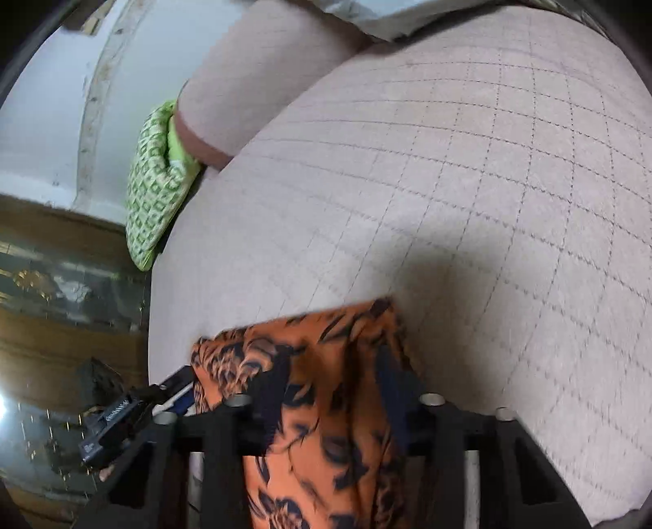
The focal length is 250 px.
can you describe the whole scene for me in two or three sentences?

a black gripper is holding a piece of printed fabric with dark leafy patterns over a pale quilted surface, which looks like a sofa or bed. a patterned green cushion or cloth sits near a rounded padded part at the upper left. along the left side there's brown wood with shiny, glassy-looking panels.

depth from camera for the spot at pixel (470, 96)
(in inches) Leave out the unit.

5.6

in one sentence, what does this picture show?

it shows a robot-style gripper holding up a floral printed cloth in front of light quilted upholstery.

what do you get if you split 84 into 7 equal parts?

12 in each part

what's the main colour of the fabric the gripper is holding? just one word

orange

